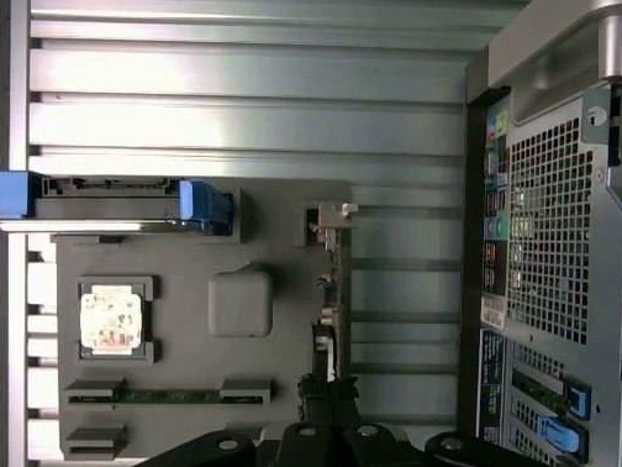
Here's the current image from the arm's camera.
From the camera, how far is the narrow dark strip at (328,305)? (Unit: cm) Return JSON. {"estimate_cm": 29.4}
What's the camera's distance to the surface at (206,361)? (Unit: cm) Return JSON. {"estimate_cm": 35.8}
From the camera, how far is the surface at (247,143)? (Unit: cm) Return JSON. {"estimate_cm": 36.7}
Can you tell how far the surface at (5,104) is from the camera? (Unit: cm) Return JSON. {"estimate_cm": 36.6}
